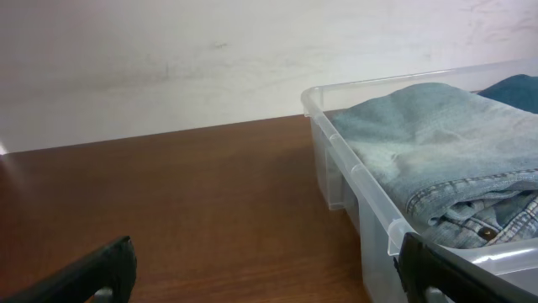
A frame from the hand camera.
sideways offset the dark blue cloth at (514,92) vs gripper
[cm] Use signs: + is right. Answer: +30.9
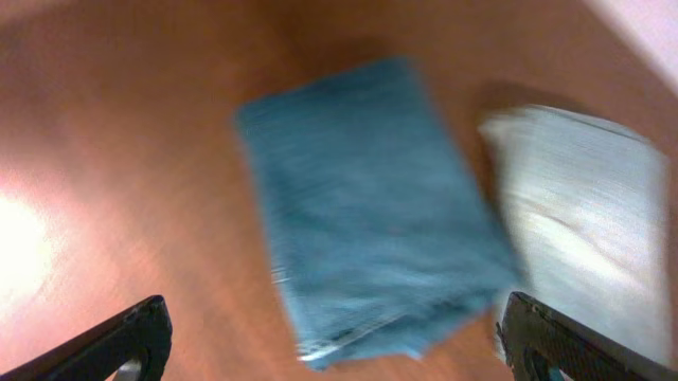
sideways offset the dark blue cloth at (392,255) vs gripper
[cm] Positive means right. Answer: +4.0
